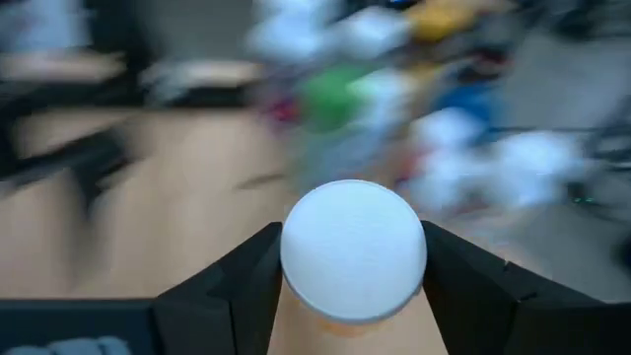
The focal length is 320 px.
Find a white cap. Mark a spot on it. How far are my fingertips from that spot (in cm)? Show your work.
Where the fingertips would meet: pixel (347, 233), depth ≈ 10.9 cm
White cap: pixel (353, 249), depth ≈ 9.5 cm
Ahead = object depth − fingertip depth = 9.5 − 10.9 = -1.4 cm
Right of the fingertips ≈ 0.0 cm
Down from the fingertips ≈ 0.3 cm
Straight-line distance = √(ahead² + right² + down²) = √((-1.4)² + 0.0² + 0.3²) = 1.4 cm
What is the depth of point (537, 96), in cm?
258.9
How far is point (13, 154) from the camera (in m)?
0.209
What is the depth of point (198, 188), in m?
0.444
